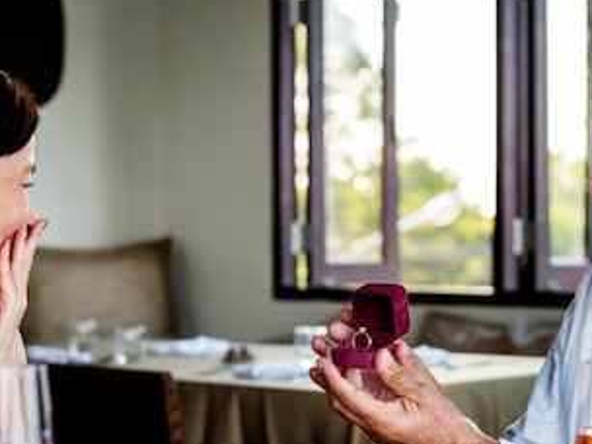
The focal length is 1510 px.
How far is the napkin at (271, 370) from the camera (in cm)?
412.9
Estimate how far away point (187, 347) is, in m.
5.012
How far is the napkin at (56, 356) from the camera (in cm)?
479.3
